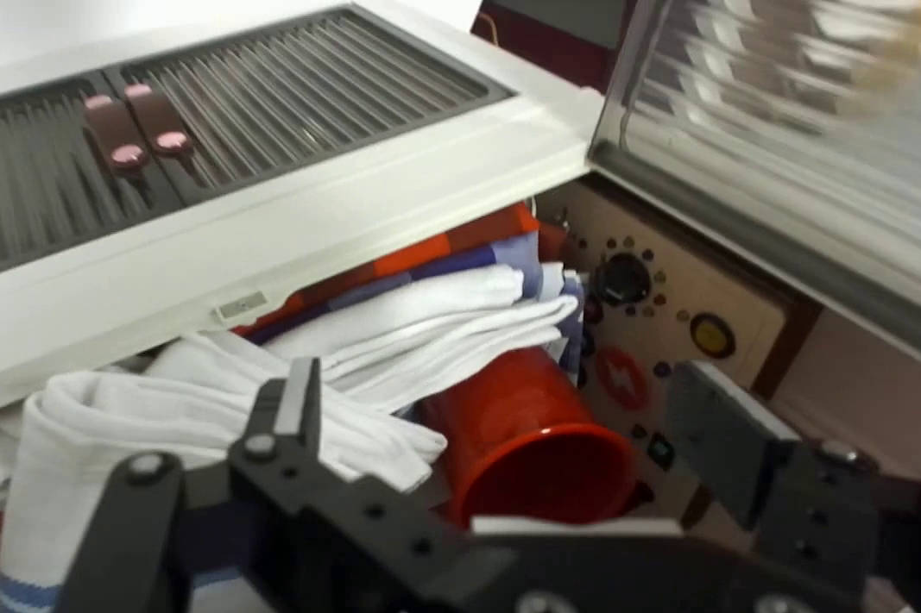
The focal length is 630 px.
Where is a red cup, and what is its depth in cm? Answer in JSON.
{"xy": [539, 464], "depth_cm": 32.5}
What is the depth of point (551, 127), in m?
0.33
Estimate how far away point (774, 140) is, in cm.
25.5
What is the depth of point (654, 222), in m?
0.32
